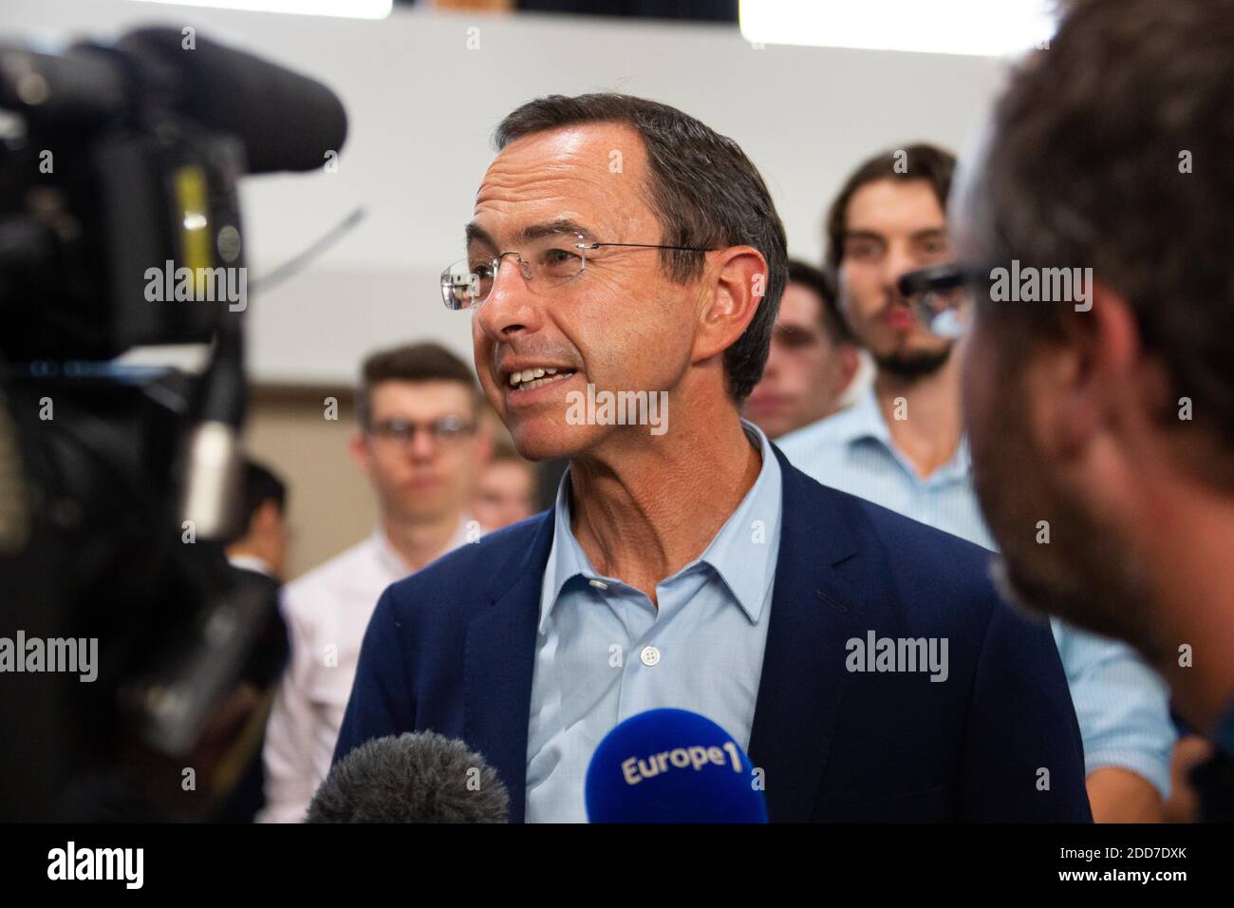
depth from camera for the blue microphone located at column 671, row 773 The blue microphone located at column 671, row 773 appears at a camera distance of 113.1 cm.
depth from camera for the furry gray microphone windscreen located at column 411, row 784 The furry gray microphone windscreen located at column 411, row 784 appears at a camera distance of 110.0 cm.
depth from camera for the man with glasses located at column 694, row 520 The man with glasses located at column 694, row 520 appears at a camera distance of 136.0 cm.
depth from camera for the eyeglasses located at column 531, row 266 The eyeglasses located at column 531, row 266 appears at a camera distance of 134.3 cm.
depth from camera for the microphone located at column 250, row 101 The microphone located at column 250, row 101 appears at a camera distance of 109.6 cm.
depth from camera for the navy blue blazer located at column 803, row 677 The navy blue blazer located at column 803, row 677 appears at a camera distance of 126.7 cm.
